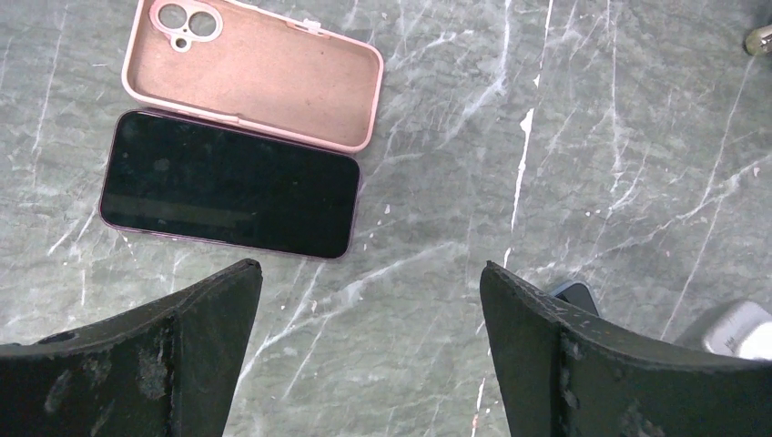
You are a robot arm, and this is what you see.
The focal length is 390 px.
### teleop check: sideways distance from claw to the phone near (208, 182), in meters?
0.103 meters to the left

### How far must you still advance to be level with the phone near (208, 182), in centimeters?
8.8 centimeters

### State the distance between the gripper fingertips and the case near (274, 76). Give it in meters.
0.168 meters

